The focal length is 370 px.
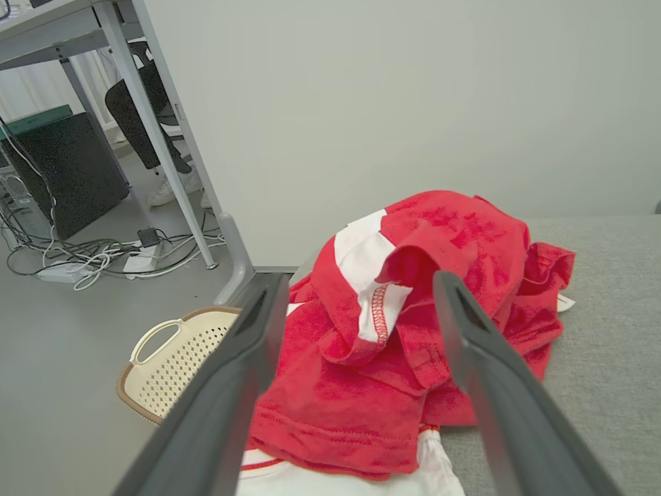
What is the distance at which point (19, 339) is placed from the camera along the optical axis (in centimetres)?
110.4

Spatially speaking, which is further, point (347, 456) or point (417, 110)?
point (417, 110)

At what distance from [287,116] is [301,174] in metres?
0.122

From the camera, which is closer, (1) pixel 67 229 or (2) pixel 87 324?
(2) pixel 87 324

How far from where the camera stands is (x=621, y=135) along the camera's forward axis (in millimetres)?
569

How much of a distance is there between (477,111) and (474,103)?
0.050ft

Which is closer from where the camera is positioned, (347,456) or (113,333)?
(347,456)

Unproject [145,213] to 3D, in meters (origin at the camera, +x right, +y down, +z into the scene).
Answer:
(-0.853, -0.159, 1.793)

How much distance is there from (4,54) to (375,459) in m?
1.430

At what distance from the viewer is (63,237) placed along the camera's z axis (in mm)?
1670

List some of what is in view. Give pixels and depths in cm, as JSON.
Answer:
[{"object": "garment", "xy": [407, 322], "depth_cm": 18.7}, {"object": "computer tower", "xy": [65, 173], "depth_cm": 164.8}]

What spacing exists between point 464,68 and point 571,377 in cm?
55.3

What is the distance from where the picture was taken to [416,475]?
0.589 ft

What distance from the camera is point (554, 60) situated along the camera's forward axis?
0.549 m

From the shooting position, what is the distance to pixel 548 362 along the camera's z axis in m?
0.222

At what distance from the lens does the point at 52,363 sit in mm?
979

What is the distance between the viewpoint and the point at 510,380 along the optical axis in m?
0.065

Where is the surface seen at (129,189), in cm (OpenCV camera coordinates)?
(-109.2, -32.1, 211.3)
